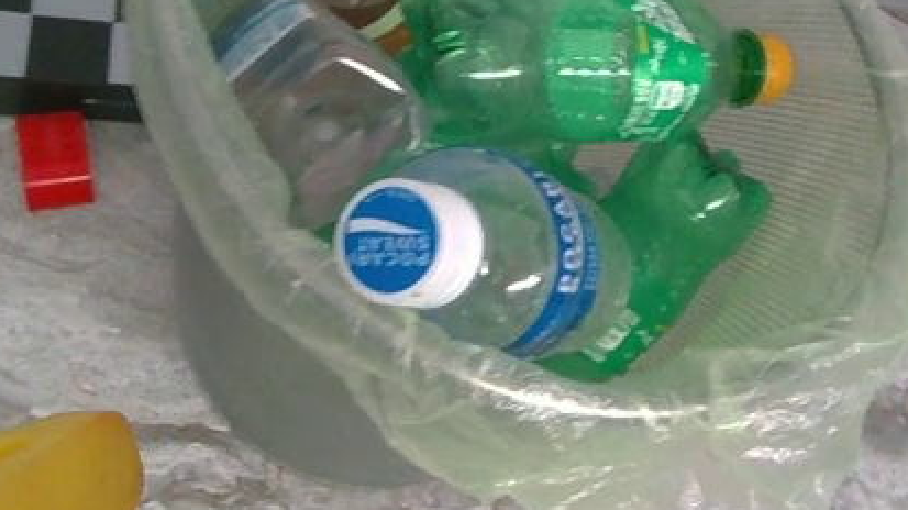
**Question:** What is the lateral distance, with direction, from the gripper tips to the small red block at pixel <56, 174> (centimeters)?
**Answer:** 26.5 centimeters left

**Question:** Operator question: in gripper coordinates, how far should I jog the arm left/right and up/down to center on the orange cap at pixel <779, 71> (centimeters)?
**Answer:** 8.8 centimeters right; 5.7 centimeters down

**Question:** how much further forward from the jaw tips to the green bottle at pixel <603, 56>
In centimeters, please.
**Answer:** ~21.0 centimeters

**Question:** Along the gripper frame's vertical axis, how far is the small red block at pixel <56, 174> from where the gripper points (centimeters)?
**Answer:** 14.1 centimeters down

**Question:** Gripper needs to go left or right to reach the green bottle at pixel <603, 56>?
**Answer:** right

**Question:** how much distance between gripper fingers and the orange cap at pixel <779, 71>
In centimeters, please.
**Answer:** ~28.1 centimeters

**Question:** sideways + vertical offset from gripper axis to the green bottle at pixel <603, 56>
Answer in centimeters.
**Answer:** 1.3 centimeters right; 3.2 centimeters down

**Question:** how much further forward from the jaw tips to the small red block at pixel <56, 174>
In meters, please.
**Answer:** ~0.322 meters

